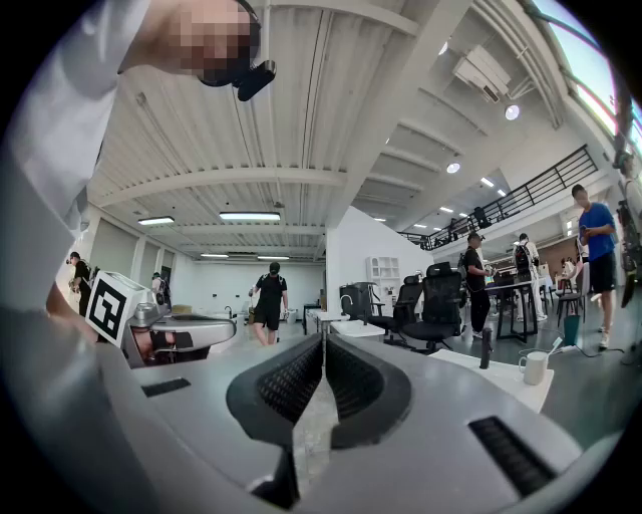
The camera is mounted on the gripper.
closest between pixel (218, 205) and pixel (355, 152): pixel (355, 152)
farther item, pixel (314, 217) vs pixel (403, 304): pixel (314, 217)
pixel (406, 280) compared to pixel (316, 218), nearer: pixel (406, 280)
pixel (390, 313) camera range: 394 cm
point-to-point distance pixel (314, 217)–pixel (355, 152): 197 cm
